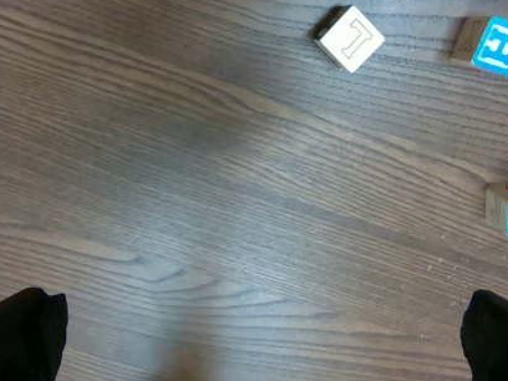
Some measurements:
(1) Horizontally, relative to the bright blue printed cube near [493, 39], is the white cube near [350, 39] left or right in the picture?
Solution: Left.
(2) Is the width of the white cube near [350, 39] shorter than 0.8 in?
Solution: No.
